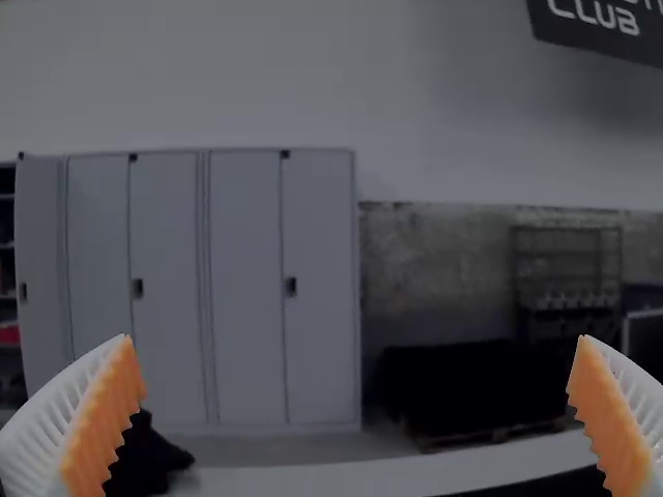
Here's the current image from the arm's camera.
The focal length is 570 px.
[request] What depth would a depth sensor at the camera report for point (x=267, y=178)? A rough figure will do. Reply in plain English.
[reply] 3.5 m or so.
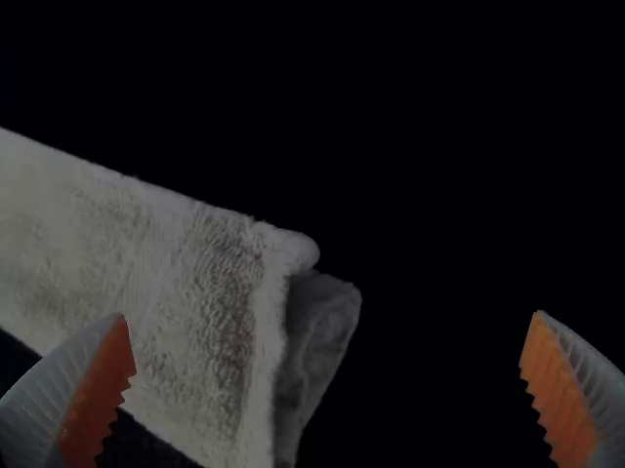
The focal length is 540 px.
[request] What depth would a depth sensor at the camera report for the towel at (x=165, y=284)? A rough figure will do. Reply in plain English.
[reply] 0.2 m or so.
